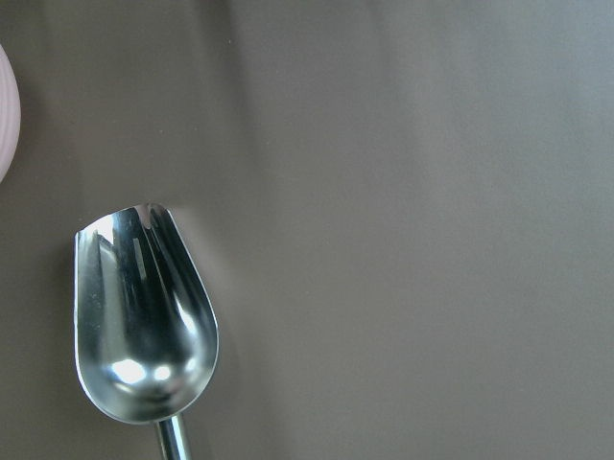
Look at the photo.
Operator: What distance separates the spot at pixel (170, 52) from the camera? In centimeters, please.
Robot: The spot at pixel (170, 52) sits 32.9cm from the camera.
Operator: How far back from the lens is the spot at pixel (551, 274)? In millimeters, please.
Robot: In this image, the depth of the spot at pixel (551, 274) is roughly 327mm.
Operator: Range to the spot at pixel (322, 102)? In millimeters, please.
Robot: The range from the camera to the spot at pixel (322, 102) is 328mm.
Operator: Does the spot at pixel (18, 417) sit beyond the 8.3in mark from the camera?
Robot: Yes.
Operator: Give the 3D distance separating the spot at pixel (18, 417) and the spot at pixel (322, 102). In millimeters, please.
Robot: The segment joining the spot at pixel (18, 417) and the spot at pixel (322, 102) has a length of 330mm.
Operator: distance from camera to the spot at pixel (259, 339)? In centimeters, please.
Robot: The range from the camera to the spot at pixel (259, 339) is 33.0cm.
